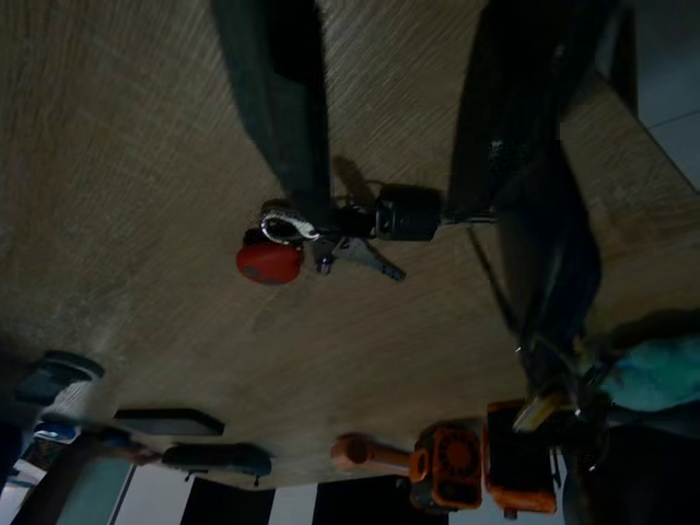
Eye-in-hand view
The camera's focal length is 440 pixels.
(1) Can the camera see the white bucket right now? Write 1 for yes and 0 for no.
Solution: 0
(2) Point to the red fob.
Solution: (270, 264)
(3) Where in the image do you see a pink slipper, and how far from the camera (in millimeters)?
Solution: No pink slipper in view
